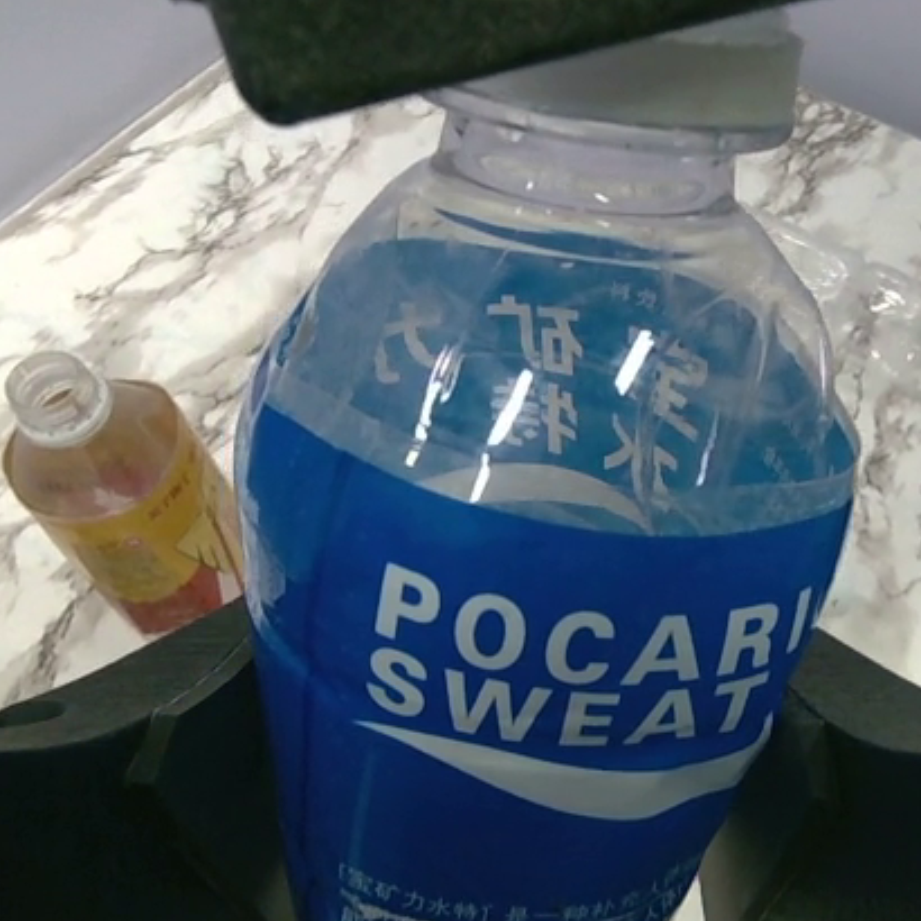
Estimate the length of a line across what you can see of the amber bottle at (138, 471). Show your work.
Physical span ~ 6.5 cm
Opposite edges: (57, 542), (191, 426)
Apparent span = sqrt((191 - 57)**2 + (542 - 426)**2) = 177 px
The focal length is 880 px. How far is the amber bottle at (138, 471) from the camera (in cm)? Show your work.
Depth = focal length * physical span / apparent span = 880 * 6.5 / 177 = 32.3 cm
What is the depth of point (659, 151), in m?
0.070
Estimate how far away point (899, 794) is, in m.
0.048
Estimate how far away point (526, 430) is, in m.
0.063
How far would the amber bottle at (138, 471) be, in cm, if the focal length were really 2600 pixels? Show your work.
Depth = focal length * physical span / apparent span = 2600 * 6.5 / 177 = 95.5 cm
